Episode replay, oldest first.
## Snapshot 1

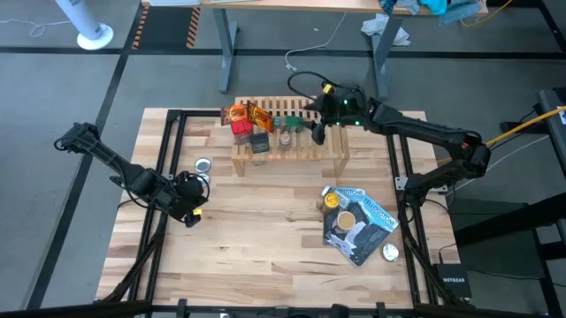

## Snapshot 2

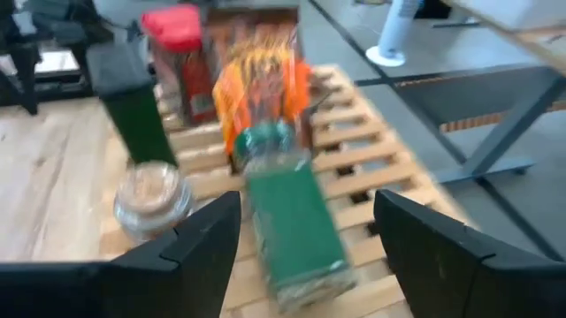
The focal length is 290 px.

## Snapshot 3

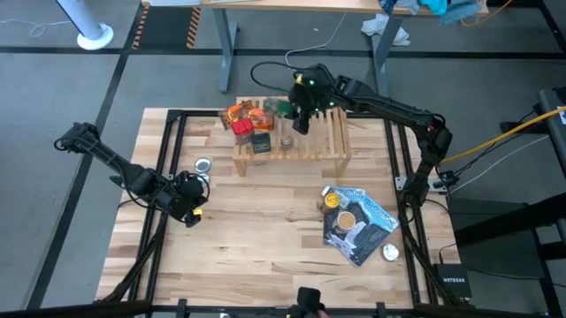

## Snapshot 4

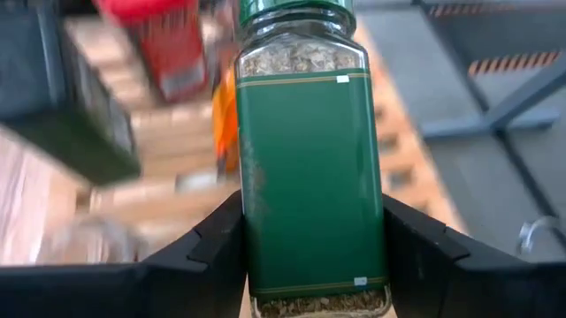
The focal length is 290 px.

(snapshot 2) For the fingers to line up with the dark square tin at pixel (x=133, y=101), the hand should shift 96 mm to the left.
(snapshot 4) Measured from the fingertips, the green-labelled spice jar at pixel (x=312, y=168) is 31 mm away.
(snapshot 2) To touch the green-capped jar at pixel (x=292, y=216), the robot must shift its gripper 4 mm to the left, 27 mm down and 37 mm forward.
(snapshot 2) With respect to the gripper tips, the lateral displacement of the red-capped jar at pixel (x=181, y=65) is 83 mm to the left.
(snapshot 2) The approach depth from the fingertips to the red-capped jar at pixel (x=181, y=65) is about 127 mm.
